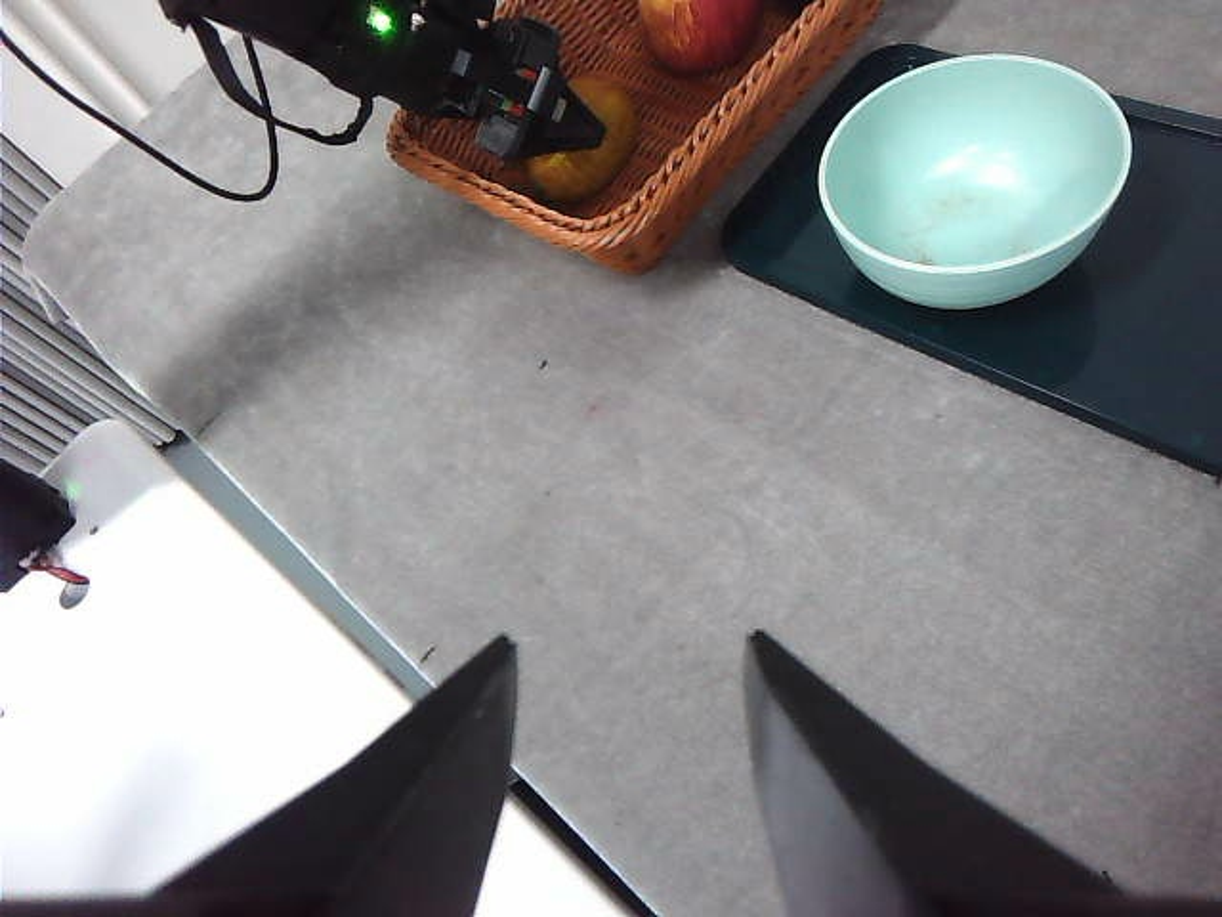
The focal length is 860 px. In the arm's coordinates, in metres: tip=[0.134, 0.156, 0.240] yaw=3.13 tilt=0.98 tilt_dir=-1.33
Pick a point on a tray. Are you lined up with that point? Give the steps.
Tray: at (1114, 344)
Where the gripper would land if it went straight down: (846, 867)
Gap right in the picture ≈ 0.135 m
Gap up in the picture ≈ 0.191 m
Picture right, in the arm's axes = (cos(yaw), sin(yaw)) = (cos(3.13), sin(3.13)) = (-1.000, 0.012)
Picture up, in the arm's axes = (-sin(yaw), cos(yaw)) = (-0.012, -1.000)
Move = gap right × picture right + gap up × picture up = 0.135 × (-1.000, 0.012) + 0.191 × (-0.012, -1.000) = (-0.137, -0.189) m
Target = tip + move = (0.134, 0.156) + (-0.137, -0.189) = (-0.003, -0.033) m
Distance to move = √((-0.137)² + (-0.189)²) = 0.233 m
Lined up (within 0.02 m)? 0.233 ≥ 0.02, so no
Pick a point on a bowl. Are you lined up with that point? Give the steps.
Bowl: at (978, 170)
Where the gripper would land if it went straight down: (846, 867)
Gap right in the picture ≈ 0.103 m
Gap up in the picture ≈ 0.291 m
Picture right, in the arm's axes = (cos(yaw), sin(yaw)) = (cos(3.13), sin(3.13)) = (-1.000, 0.012)
Picture up, in the arm's axes = (-sin(yaw), cos(yaw)) = (-0.012, -1.000)
Move = gap right × picture right + gap up × picture up = 0.103 × (-1.000, 0.012) + 0.291 × (-0.012, -1.000) = (-0.106, -0.290) m
Target = tip + move = (0.134, 0.156) + (-0.106, -0.290) = (0.028, -0.134) m
Distance to move = √((-0.106)² + (-0.290)²) = 0.309 m
Lined up (within 0.02 m)? 0.309 ≥ 0.02, so no
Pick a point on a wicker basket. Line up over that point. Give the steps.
Wicker basket: at (631, 228)
Where the gripper would land if it went straight down: (846, 867)
Gap right in the picture ≈ -0.053 m
Gap up in the picture ≈ 0.257 m
Picture right, in the arm's axes = (cos(yaw), sin(yaw)) = (cos(3.13), sin(3.13)) = (-1.000, 0.012)
Picture up, in the arm's axes = (-sin(yaw), cos(yaw)) = (-0.012, -1.000)
Move = gap right × picture right + gap up × picture up = -0.053 × (-1.000, 0.012) + 0.257 × (-0.012, -1.000) = (0.050, -0.258) m
Target = tip + move = (0.134, 0.156) + (0.050, -0.258) = (0.184, -0.102) m
Distance to move = √(0.050² + (-0.258)²) = 0.263 m
Lined up before moving (within 0.02 m)? 0.263 ≥ 0.02, so no
